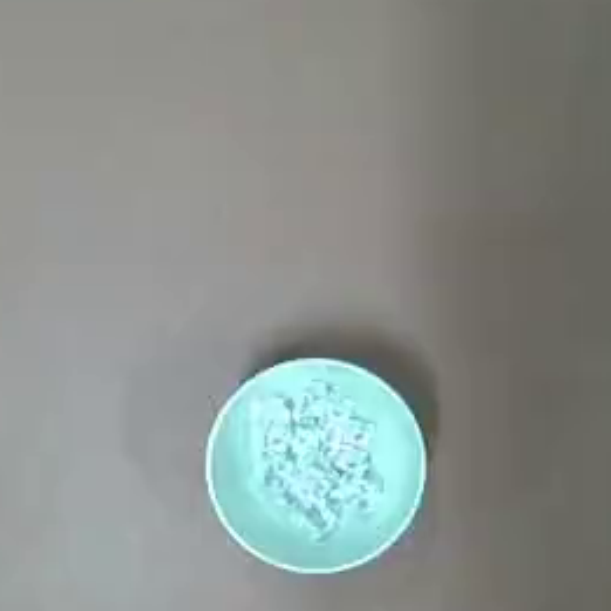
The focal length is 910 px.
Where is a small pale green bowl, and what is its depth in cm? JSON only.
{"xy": [221, 502], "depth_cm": 56.9}
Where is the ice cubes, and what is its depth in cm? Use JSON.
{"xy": [324, 460], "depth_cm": 59.6}
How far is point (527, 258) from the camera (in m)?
0.593
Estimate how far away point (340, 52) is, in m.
0.580
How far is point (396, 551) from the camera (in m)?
0.617
